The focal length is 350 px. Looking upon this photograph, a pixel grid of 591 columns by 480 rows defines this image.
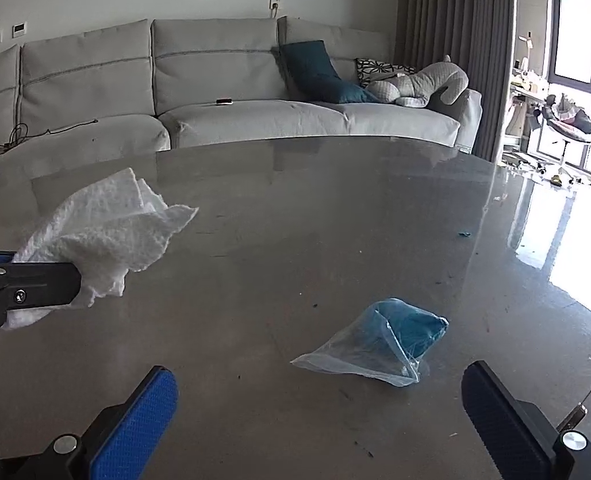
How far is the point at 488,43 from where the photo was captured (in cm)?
165.3

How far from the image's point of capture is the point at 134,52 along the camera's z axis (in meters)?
1.427

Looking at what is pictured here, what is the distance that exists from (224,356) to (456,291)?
16.9 centimetres

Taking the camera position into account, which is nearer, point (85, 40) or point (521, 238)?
point (521, 238)

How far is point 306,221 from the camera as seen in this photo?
0.338m

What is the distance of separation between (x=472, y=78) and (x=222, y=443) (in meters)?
2.312

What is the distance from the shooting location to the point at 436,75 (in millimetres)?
1708

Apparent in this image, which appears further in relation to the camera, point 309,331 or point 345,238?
point 345,238

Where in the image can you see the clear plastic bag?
[377, 343]

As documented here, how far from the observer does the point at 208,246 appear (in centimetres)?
28.9

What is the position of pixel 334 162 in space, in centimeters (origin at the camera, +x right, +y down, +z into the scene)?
(5.9, -12.1, 54.1)

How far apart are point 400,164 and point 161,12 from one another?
1789mm

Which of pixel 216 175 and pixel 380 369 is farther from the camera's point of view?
pixel 216 175

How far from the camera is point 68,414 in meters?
0.135

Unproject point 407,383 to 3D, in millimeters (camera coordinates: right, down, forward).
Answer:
(56, 72, 160)

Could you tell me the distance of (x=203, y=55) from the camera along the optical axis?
5.181ft

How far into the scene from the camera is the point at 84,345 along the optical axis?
17.9 cm

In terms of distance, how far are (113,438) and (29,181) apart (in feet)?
2.116

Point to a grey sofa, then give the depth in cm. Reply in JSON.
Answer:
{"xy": [217, 89], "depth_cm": 162.4}

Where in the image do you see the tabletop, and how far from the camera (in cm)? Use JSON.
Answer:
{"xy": [262, 469], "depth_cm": 12.1}
